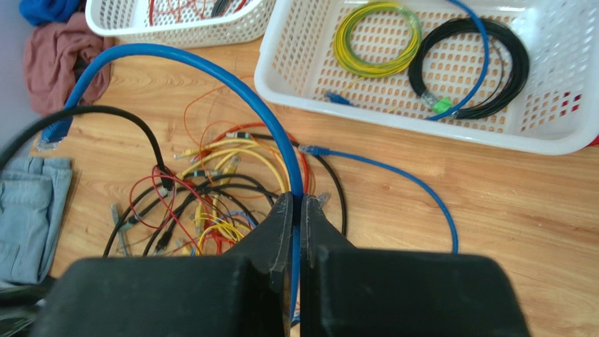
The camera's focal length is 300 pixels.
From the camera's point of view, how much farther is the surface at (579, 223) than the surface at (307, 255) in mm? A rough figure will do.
255 mm
